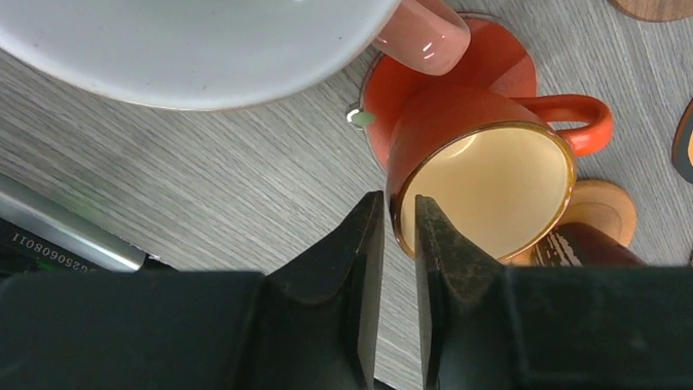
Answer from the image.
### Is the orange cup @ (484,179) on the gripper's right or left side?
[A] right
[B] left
A

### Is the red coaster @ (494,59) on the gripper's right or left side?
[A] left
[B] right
B

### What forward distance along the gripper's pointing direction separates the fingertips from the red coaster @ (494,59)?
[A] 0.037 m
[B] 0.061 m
B

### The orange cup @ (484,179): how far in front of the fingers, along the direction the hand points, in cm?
1.1 cm

